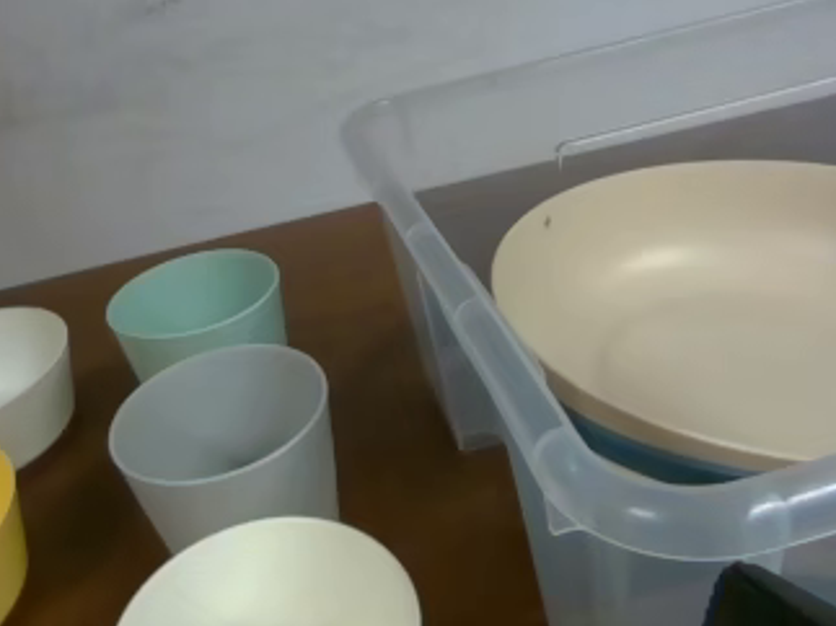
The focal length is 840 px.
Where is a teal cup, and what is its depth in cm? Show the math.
Location: (198, 303)
Edge pixels: (115, 331), (277, 287)
Apparent span = sqrt((277 - 115)^2 + (331 - 287)^2) = 168 px
True span: about 7.5 cm
Distance = focal length * true span / apparent span = 840 * 7.5 / 168 = 37.5 cm
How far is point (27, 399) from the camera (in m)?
0.411
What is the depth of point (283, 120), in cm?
59.7
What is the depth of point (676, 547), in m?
0.144
